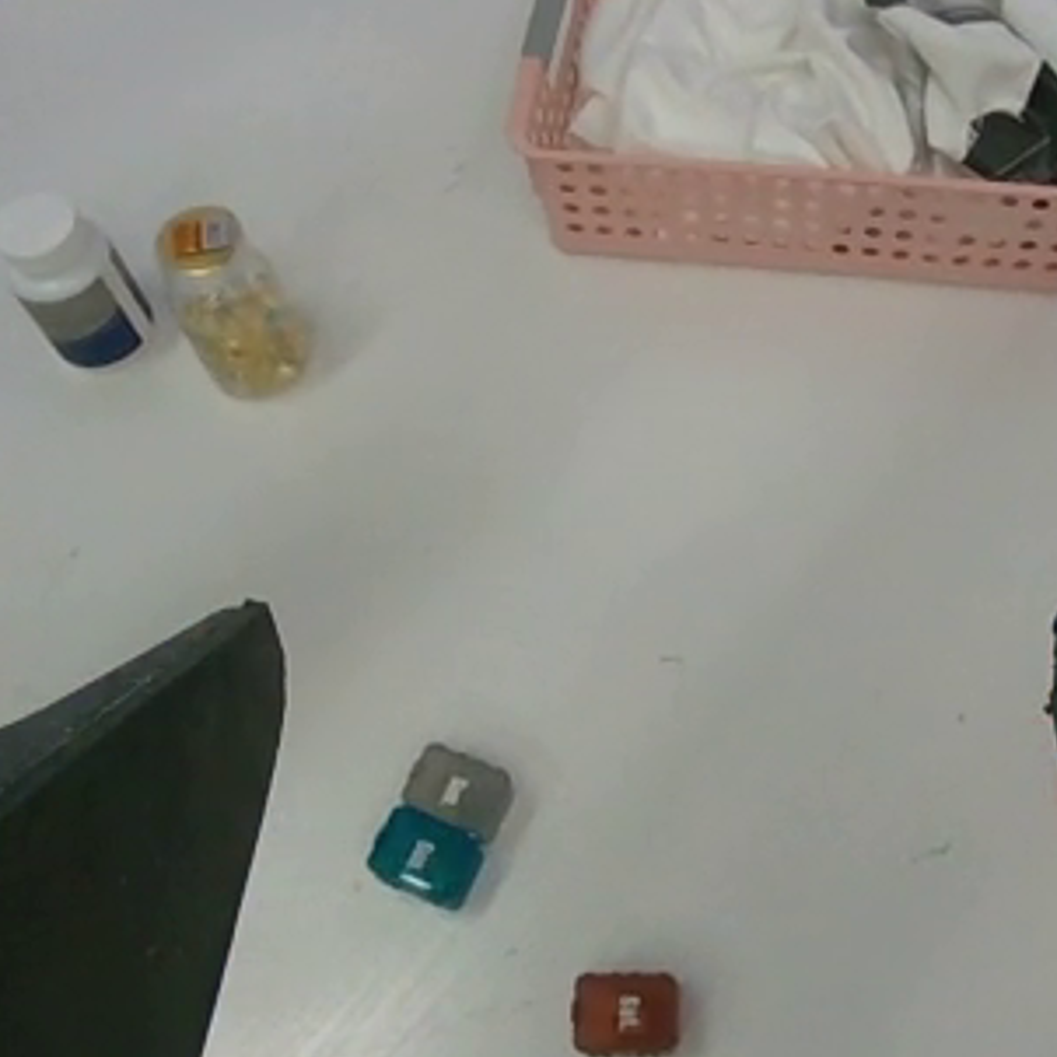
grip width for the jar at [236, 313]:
49 mm.
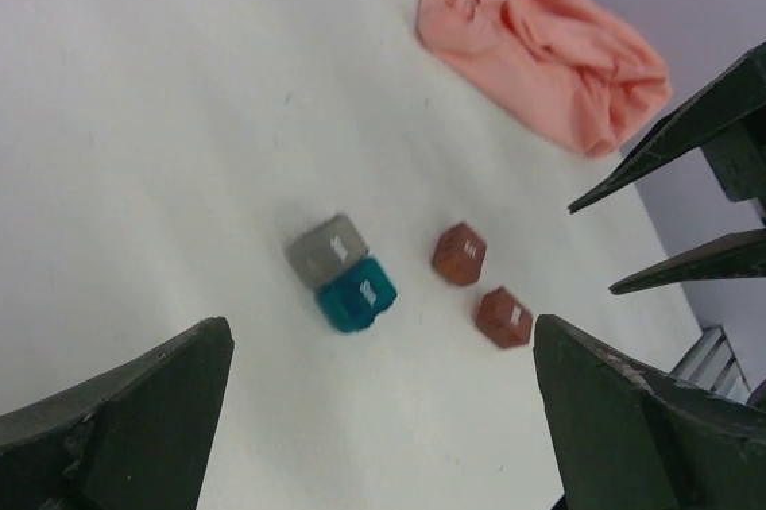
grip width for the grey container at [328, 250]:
28 mm.
